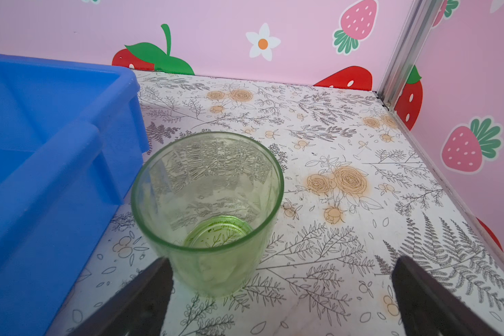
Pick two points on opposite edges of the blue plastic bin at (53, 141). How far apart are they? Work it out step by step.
True span ≈ 18.0 cm
Edge pixels: (54, 61), (54, 316)
Span in pixels = 316 − 61 = 255 px
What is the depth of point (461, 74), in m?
0.343
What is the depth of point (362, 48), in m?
0.455
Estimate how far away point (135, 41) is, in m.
0.415
